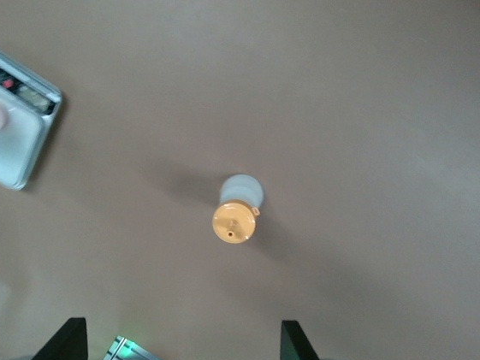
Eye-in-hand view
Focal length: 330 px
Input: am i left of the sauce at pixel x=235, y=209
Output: yes
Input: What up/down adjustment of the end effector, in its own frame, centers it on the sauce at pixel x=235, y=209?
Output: up 2.7 centimetres
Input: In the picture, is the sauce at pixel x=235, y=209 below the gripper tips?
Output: no
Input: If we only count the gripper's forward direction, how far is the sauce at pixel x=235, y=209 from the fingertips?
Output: 24.6 centimetres
